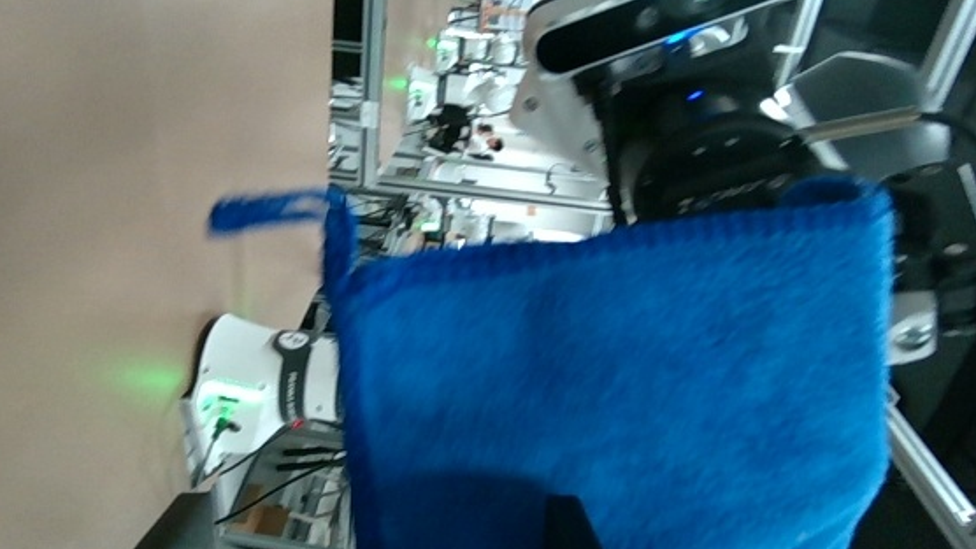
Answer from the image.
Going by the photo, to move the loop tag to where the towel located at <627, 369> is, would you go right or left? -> Right
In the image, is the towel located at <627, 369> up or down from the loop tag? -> Down
